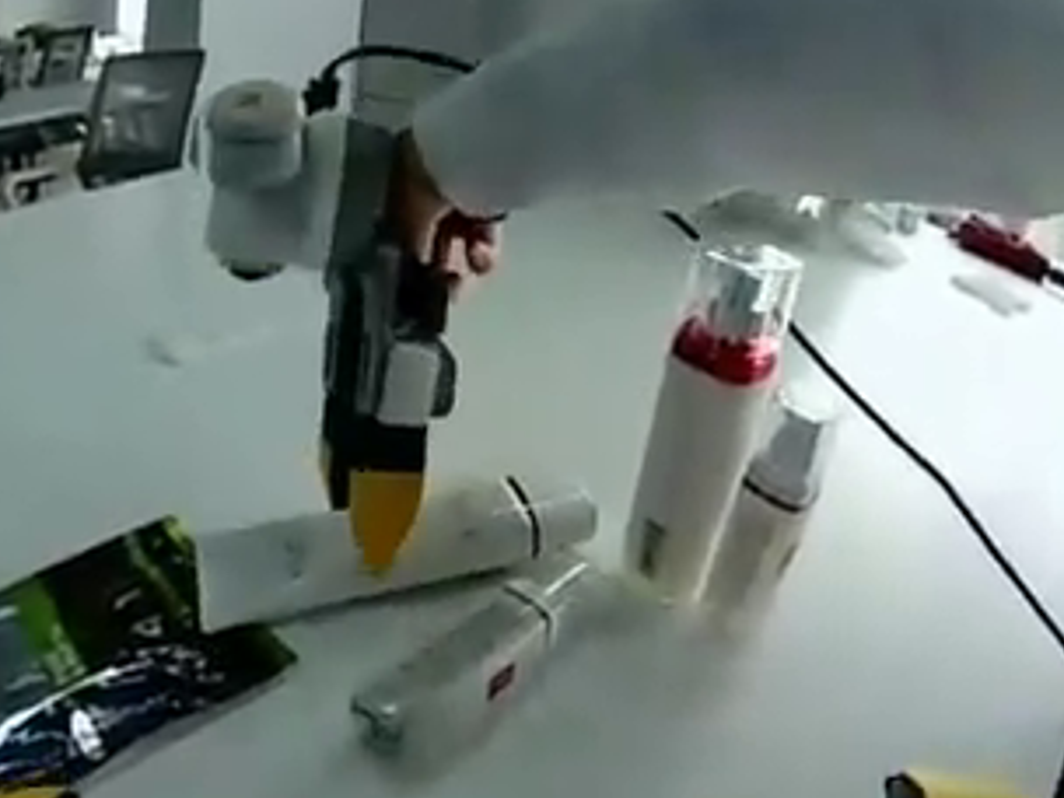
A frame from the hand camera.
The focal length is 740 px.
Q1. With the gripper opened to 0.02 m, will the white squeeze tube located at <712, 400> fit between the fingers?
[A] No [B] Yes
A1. [A] No

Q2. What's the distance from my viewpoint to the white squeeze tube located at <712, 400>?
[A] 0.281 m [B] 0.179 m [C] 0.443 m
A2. [A] 0.281 m

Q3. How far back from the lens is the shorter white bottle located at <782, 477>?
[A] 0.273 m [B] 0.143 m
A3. [A] 0.273 m

